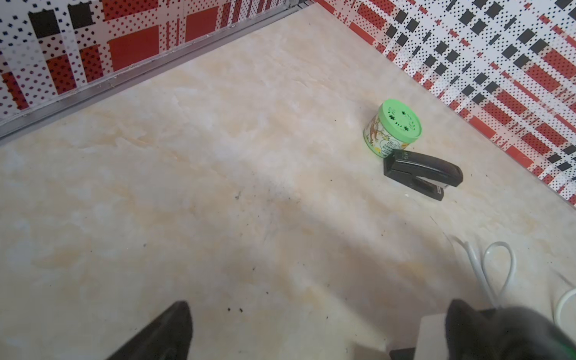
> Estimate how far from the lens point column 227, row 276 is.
around 8.9 inches
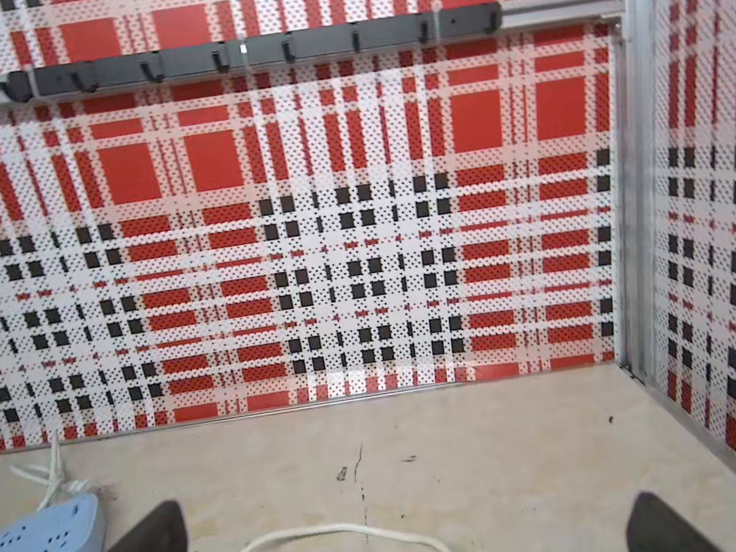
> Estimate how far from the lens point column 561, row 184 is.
around 24.0 inches
